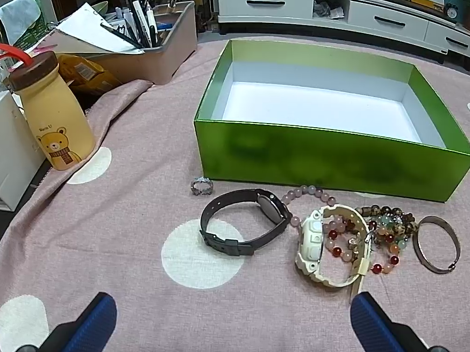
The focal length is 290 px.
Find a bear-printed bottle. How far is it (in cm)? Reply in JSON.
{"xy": [55, 118], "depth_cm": 26.3}
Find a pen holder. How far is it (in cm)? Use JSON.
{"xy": [158, 63], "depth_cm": 38.6}
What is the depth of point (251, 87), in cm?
39.0
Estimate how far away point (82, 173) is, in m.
0.304
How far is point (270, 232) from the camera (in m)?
0.226
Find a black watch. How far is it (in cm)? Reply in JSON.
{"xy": [274, 210], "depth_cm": 23.7}
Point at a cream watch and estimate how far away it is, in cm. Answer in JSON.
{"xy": [308, 258], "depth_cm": 20.0}
